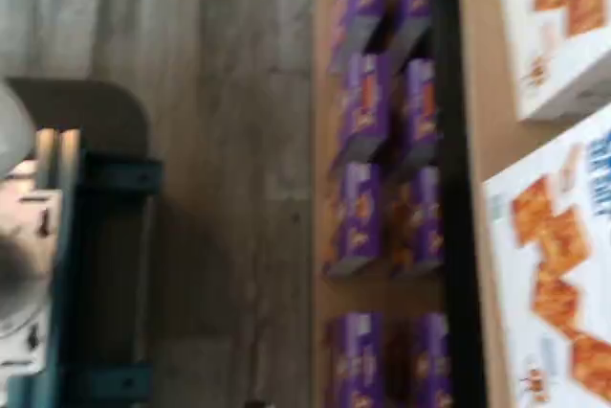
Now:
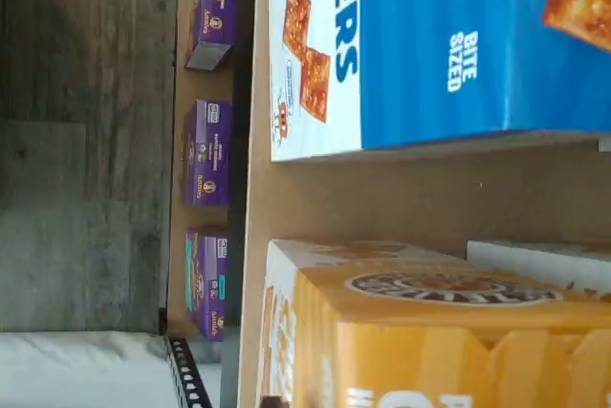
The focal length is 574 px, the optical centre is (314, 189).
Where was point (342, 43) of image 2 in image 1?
out of view
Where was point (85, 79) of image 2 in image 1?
[229, 294]
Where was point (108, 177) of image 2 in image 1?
[250, 390]
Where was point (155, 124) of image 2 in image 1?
[292, 331]
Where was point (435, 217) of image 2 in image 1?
out of view
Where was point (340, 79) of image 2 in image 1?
out of view
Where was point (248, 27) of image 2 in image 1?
[469, 286]
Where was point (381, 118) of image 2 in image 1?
out of view
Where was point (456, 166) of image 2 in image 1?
out of view
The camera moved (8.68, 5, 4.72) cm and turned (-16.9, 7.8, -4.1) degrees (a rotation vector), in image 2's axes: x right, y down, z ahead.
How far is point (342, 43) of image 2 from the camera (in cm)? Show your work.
In image 1: out of view, so can't triangulate
Depth by eye ≈ 20.9 cm
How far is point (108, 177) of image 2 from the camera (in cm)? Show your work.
In image 1: (250, 390)
Lens distortion: small
Without the rotation = (250, 390) rotated by (16.9, -7.8, 4.1) degrees = (167, 208)
Shift in x = 167 - 108 = 59 px
Pixels from centre = 167 - 314 = -147 px
Depth = (focal length × move right - pixels from centre × move ahead) / shift = (574 × 8.68 - (-147) × 4.72) / 59 = (4982.32 - (-693.84)) / 59 = 5676.16 / 59 = 96.2 cm
